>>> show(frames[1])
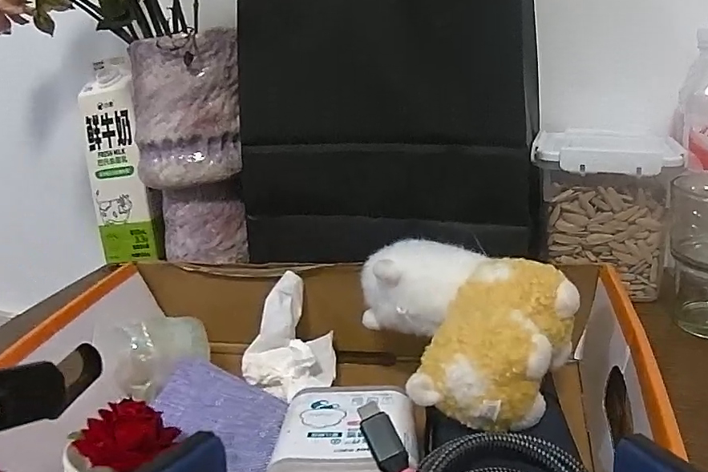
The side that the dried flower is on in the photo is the left.
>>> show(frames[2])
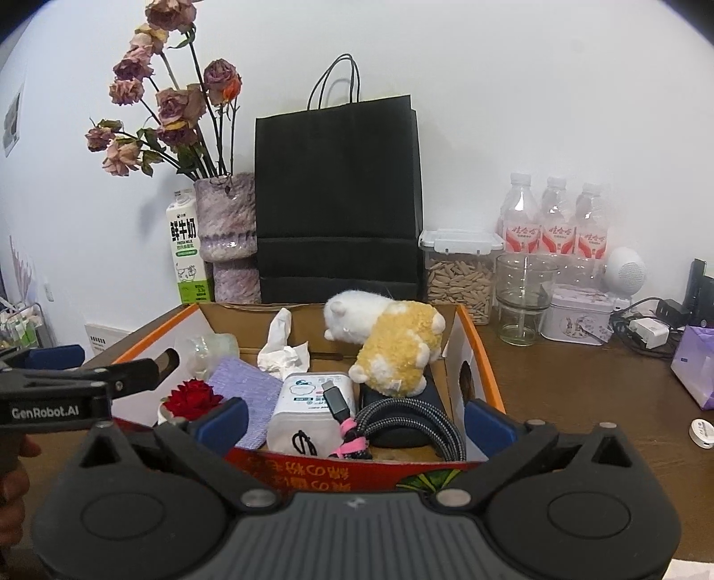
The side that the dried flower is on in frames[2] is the left.
